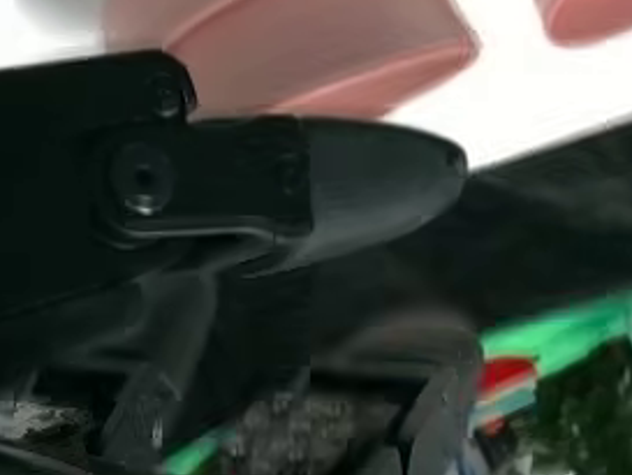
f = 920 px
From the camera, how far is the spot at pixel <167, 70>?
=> 9.4 centimeters
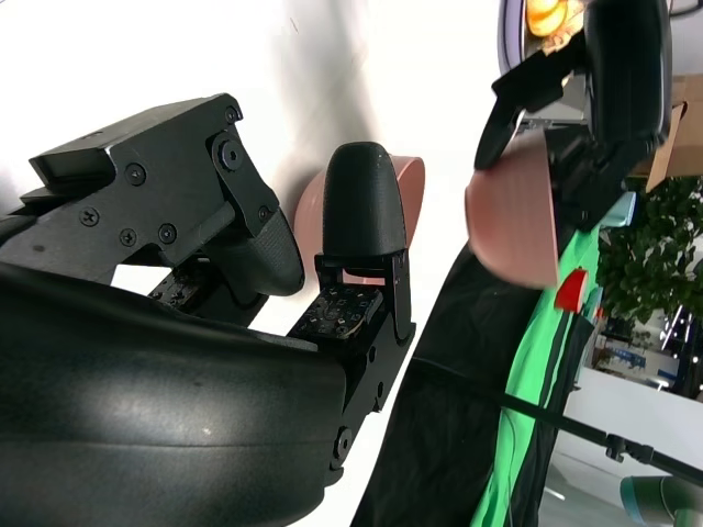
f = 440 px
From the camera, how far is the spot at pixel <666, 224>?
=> 307.0 centimeters
